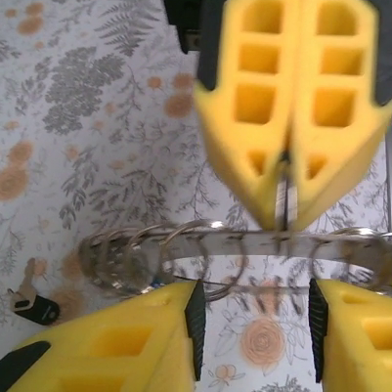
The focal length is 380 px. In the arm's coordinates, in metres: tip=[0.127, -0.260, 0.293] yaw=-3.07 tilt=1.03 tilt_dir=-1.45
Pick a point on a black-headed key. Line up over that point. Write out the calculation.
Black-headed key: pixel (31, 302)
Where the gripper would land: (280, 372)
Offset right in the picture ≈ -0.239 m
Offset up in the picture ≈ 0.060 m
Picture right, in the arm's axes = (cos(yaw), sin(yaw)) = (cos(-3.07), sin(-3.07)) = (-0.997, -0.072)
Picture up, in the arm's axes = (-sin(yaw), cos(yaw)) = (0.072, -0.997)
Move = offset right × picture right + offset up × picture up = -0.239 × (-0.997, -0.072) + 0.060 × (0.072, -0.997) = (0.243, -0.043) m
Target = tip + move = (0.127, -0.260) + (0.243, -0.043) = (0.370, -0.303) m
Length of the move = √(0.243² + (-0.043)²) = 0.247 m
Already lined up (within 0.02 m)? 0.247 ≥ 0.02, so no
